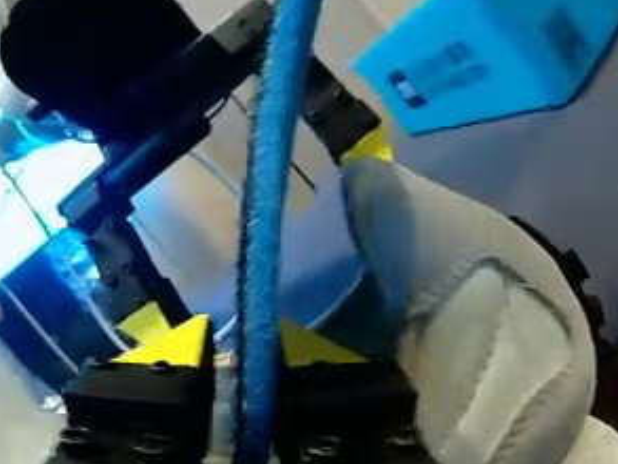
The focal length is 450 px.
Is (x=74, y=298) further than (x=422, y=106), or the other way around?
(x=74, y=298)

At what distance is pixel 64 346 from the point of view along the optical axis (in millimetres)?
1781

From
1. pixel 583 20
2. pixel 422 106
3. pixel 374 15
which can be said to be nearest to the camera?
pixel 583 20

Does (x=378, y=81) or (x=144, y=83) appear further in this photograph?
(x=378, y=81)

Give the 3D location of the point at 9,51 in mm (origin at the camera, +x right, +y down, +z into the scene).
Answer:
(-103, -60, 119)

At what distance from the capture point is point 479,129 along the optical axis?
44.2 centimetres

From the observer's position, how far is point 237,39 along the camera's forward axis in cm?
16.3

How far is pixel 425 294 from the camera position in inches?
4.38

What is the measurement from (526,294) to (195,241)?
199.8 cm

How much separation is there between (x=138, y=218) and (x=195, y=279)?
0.398 metres

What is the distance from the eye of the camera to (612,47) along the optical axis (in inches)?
11.94

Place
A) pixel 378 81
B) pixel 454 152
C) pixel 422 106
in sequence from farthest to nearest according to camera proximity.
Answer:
pixel 378 81 → pixel 422 106 → pixel 454 152

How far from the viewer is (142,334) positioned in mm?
173

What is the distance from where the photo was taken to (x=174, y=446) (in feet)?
0.235

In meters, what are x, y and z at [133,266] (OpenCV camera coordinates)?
(-0.072, 0.016, 0.176)

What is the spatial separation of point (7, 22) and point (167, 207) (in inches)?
76.82

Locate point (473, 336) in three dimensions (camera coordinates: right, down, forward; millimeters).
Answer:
(41, 27, 104)

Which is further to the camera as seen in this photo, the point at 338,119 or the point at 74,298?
the point at 74,298

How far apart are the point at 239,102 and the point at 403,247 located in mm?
1820

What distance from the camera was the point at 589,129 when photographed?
0.854 feet

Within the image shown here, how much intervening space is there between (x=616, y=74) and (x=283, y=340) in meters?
0.332

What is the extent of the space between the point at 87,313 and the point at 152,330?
2099 mm

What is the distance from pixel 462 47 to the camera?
0.375 metres
